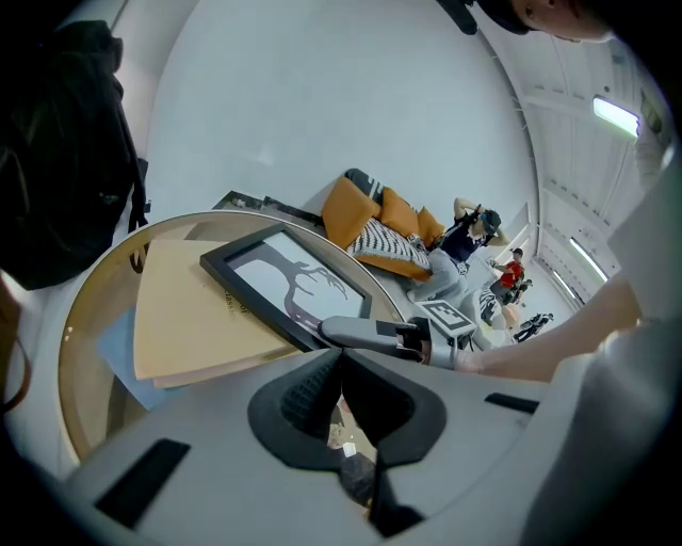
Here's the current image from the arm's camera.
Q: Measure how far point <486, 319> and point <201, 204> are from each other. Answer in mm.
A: 3303 millimeters
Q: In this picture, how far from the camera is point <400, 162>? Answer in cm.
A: 133.6 centimeters
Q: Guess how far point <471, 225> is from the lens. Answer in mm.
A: 1310 millimeters
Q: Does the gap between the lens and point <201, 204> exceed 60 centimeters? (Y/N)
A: Y
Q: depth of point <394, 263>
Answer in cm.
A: 126.8 centimeters
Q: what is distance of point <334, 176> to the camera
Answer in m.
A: 1.335 meters
